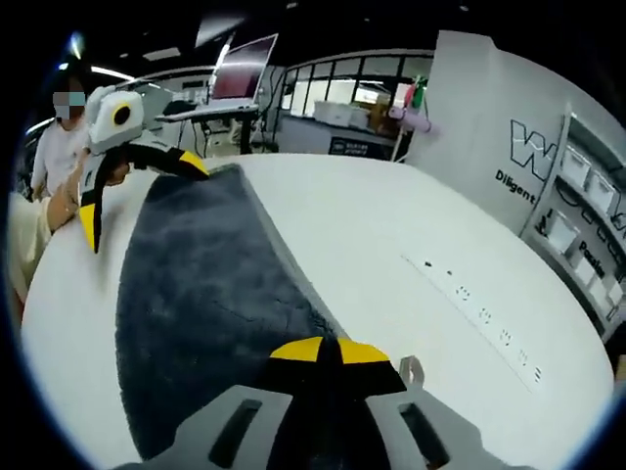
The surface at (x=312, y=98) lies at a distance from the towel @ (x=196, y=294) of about 6.024 m.
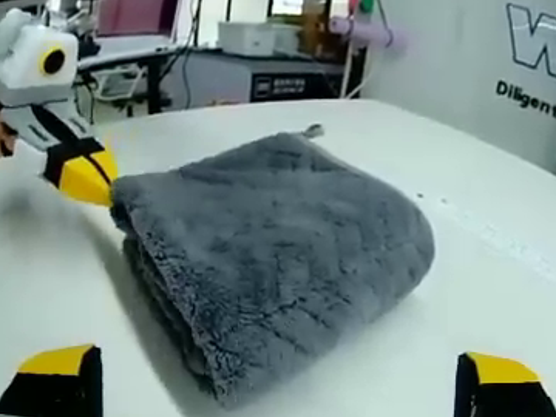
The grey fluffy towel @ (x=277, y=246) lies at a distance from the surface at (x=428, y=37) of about 2.651 m.
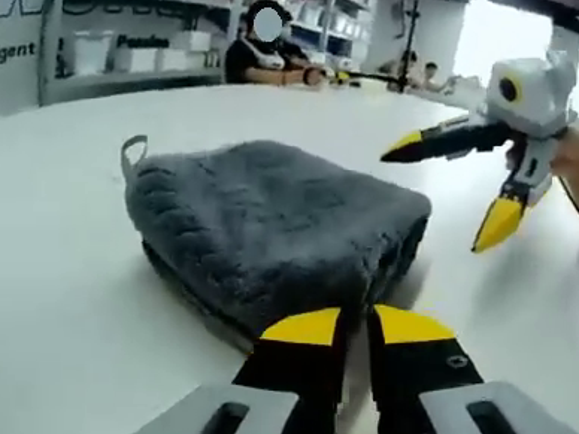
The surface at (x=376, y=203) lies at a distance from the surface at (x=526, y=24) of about 6.457 m.
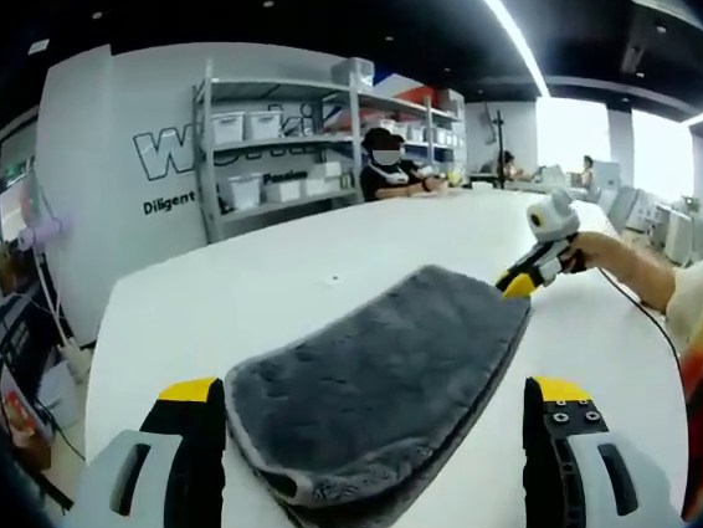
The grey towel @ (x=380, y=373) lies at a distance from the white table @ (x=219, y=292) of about 0.386 m.
